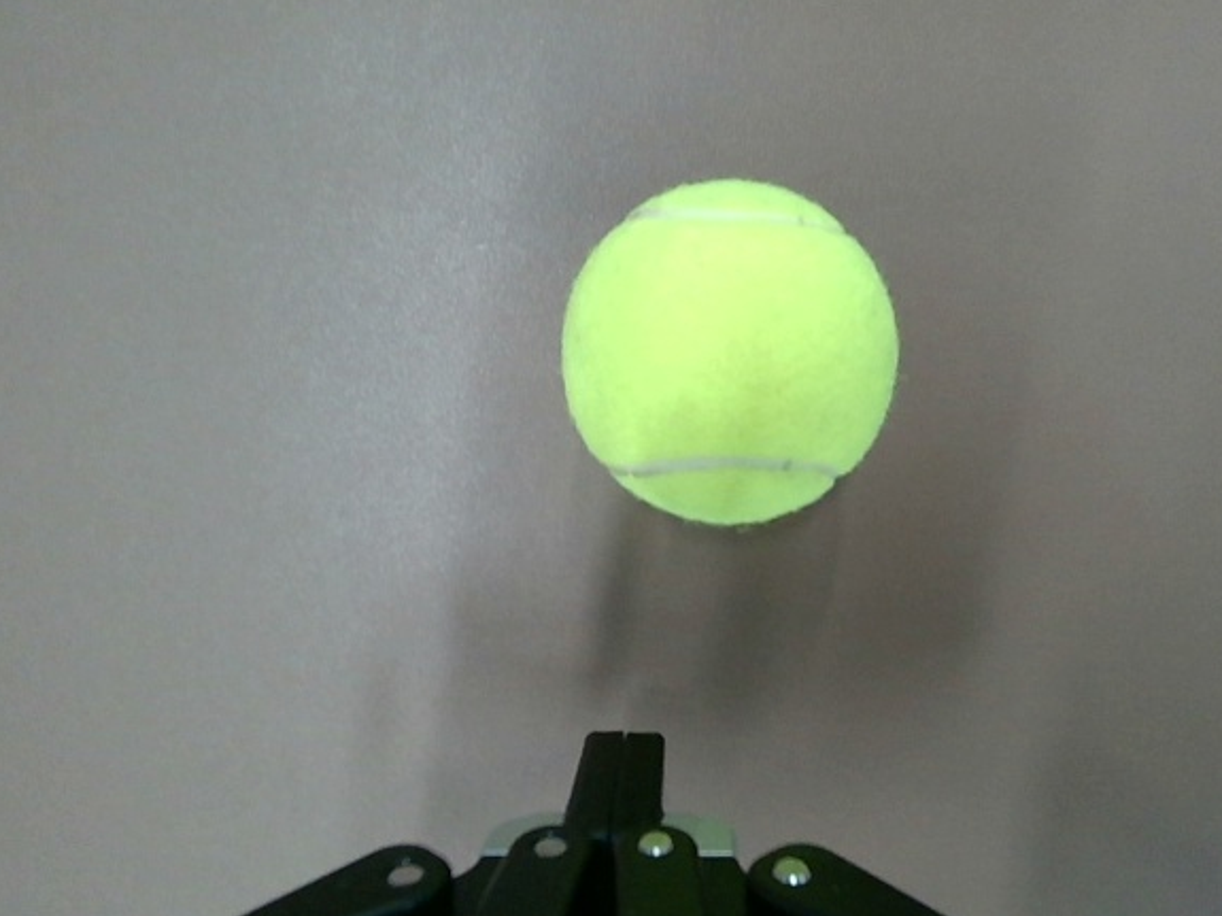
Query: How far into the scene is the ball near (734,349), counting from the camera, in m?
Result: 0.136 meters
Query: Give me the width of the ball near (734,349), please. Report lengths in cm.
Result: 6.0 centimeters
